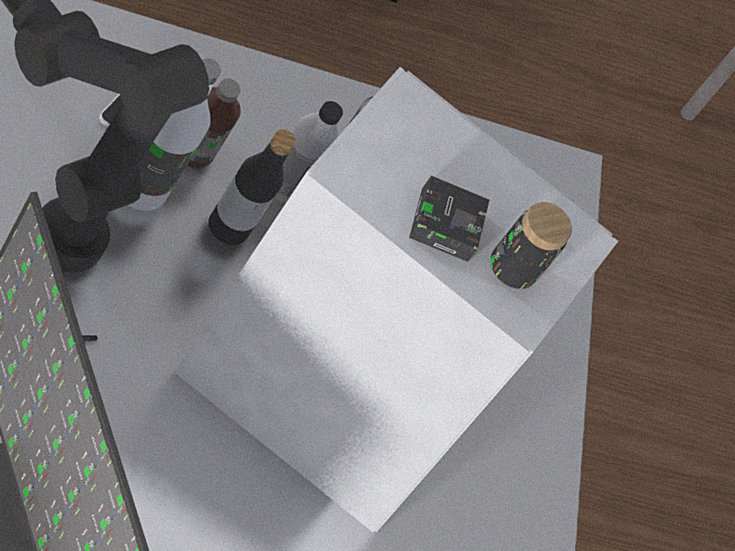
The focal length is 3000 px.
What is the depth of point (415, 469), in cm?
378.7
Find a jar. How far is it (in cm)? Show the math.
Position in the image: (531, 245)
Opposite edges: (511, 229), (552, 261)
Size in the image = sqrt((552 - 511)^2 + (261 - 229)^2) = 52 px
Real size: about 6.1 cm
Depth = focal length * real size / size in the image = 3000 * 6.1 / 52 = 351.9 cm
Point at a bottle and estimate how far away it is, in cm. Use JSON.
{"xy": [309, 145], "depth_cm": 402.1}
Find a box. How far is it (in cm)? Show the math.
Position in the image: (449, 219)
Opposite edges: (417, 205), (481, 231)
Size in the image = sqrt((481 - 417)^2 + (231 - 205)^2) = 69 px
Real size: about 8.1 cm
Depth = focal length * real size / size in the image = 3000 * 8.1 / 69 = 352.2 cm
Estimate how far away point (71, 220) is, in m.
3.893
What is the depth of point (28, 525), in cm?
366.1
